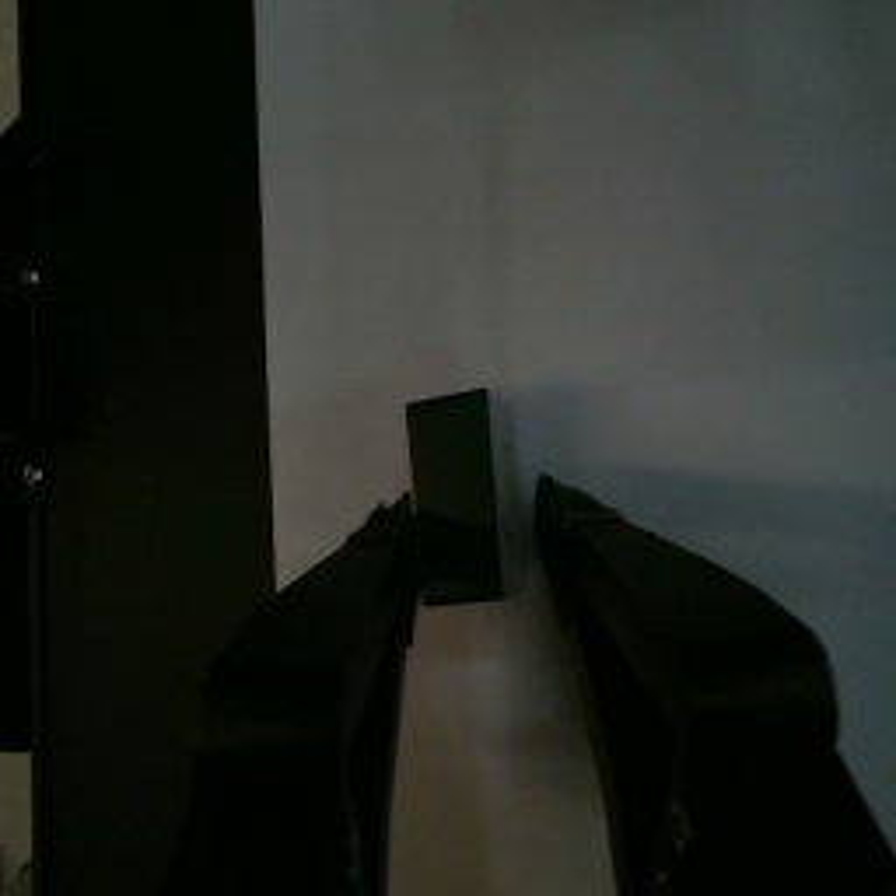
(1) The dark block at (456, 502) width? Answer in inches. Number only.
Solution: 0.7
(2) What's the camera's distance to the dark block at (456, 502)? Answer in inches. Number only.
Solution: 4.8
